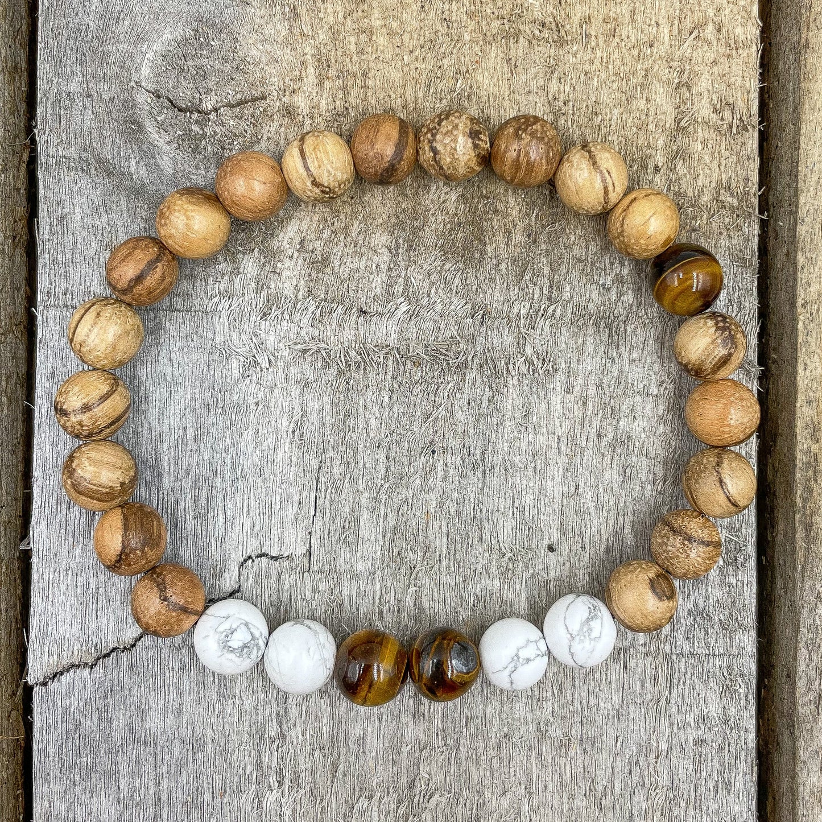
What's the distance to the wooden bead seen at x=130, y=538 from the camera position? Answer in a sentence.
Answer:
I'd estimate 3.9 inches.
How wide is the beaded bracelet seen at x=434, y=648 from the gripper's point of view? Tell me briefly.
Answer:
Something like 2.9 inches.
